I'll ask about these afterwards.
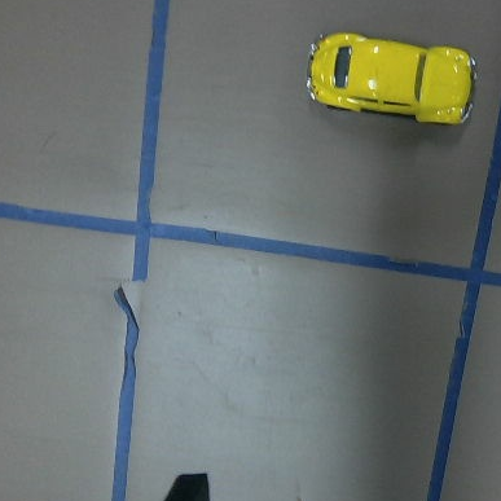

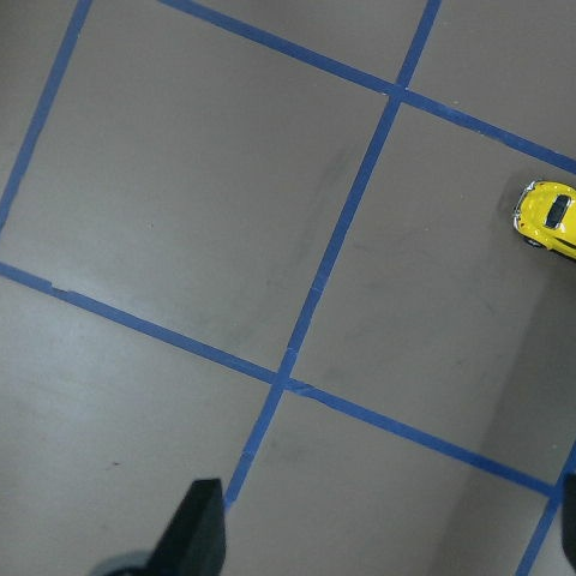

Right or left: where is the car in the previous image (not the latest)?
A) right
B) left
A

